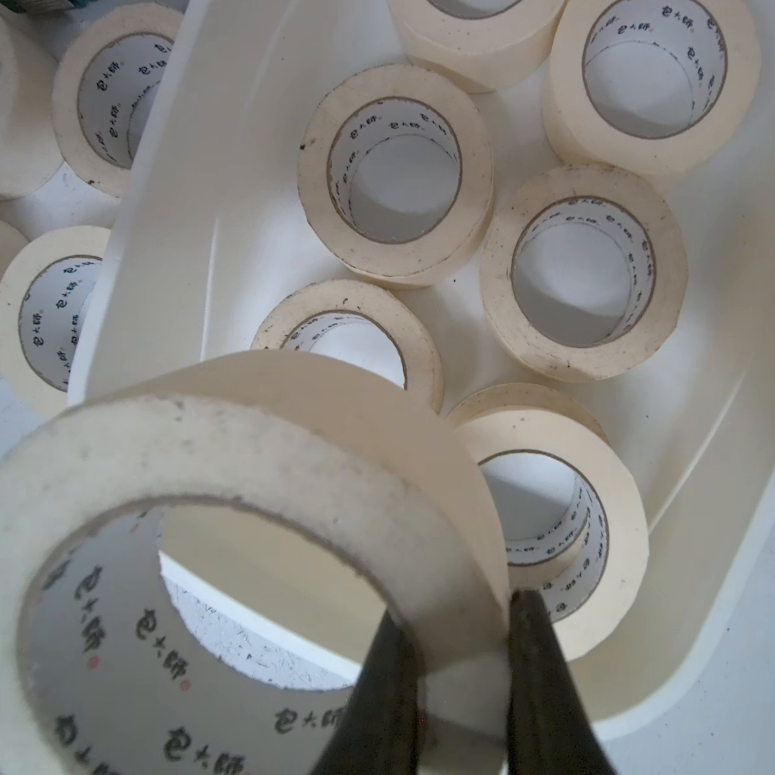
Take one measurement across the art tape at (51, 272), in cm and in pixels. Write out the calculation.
Physical size ≈ 10.2 cm
Opposite edges: (19, 396), (62, 228)
Size in the image = √((62 - 19)² + (396 - 228)²) = 173 px
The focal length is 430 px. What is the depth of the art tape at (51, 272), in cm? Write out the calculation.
Depth = focal length · physical size / size in the image = 430 · 10.2 / 173 = 25.4 cm
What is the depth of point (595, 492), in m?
0.212
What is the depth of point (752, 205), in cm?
27.6
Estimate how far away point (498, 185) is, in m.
0.285
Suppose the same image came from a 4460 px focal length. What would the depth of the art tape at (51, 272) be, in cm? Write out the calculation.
Depth = focal length · physical size / size in the image = 4460 · 10.2 / 173 = 263.0 cm
